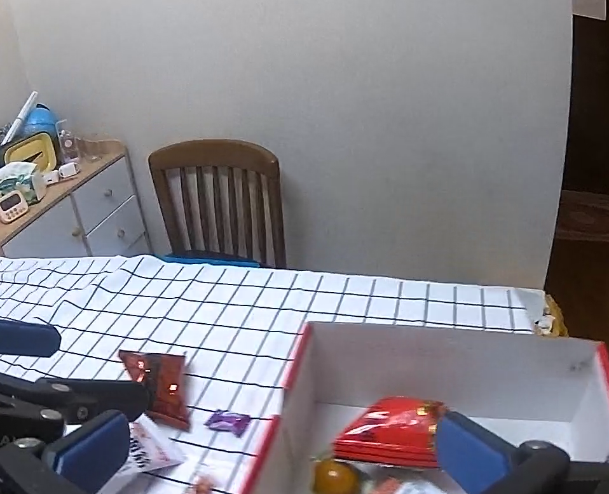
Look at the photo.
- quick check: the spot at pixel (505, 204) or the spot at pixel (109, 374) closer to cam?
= spot at pixel (109, 374)
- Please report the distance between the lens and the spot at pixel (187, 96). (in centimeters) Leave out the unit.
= 122.9
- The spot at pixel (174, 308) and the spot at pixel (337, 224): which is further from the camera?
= spot at pixel (337, 224)
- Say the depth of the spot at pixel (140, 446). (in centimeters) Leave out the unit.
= 37.2
